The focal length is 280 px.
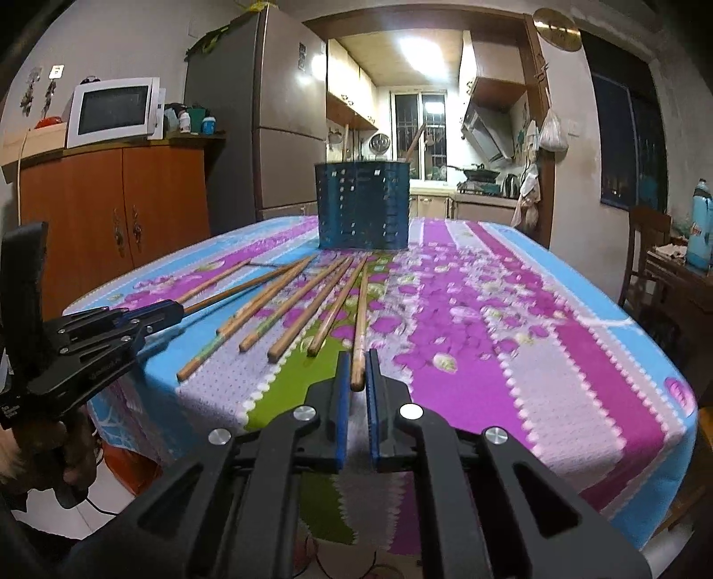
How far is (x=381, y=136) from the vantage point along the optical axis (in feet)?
10.622

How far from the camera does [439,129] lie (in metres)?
3.135

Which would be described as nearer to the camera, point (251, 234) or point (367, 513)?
point (367, 513)

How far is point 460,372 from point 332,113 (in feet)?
9.727

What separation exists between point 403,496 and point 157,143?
1158mm

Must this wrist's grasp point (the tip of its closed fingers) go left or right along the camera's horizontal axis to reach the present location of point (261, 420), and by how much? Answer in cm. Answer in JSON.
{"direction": "left", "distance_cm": 4.9}

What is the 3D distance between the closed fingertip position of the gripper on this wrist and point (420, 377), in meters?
0.043

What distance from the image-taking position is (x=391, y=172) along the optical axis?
356 millimetres

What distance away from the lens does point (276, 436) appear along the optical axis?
6.4cm

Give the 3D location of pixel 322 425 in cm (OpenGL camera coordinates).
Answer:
(-1.1, -3.9, -7.4)

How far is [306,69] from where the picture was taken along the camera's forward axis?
1029 mm

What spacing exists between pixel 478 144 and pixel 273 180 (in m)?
2.475

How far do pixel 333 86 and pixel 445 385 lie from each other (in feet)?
7.971

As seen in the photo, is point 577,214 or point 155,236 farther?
point 577,214

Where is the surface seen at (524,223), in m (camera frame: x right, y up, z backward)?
(0.988, 0.422, -1.370)

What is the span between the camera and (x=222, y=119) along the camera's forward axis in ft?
3.079

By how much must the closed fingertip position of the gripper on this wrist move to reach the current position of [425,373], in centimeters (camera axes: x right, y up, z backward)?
(3.9, -1.0, -2.4)

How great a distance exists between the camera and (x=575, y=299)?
9.31 inches

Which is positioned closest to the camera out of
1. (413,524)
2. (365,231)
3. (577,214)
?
(413,524)

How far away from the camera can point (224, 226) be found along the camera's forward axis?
3.674ft

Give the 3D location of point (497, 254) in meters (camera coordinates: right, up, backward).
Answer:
(0.224, 0.064, -0.398)

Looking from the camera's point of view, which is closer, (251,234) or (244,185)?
(251,234)

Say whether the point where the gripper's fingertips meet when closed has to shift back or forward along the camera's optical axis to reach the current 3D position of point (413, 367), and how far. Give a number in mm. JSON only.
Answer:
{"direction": "forward", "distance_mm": 31}

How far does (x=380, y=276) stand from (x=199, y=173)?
3.428 ft

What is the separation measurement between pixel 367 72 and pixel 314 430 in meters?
3.621

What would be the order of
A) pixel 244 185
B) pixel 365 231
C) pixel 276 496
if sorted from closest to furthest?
pixel 276 496, pixel 365 231, pixel 244 185

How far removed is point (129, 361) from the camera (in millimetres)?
119
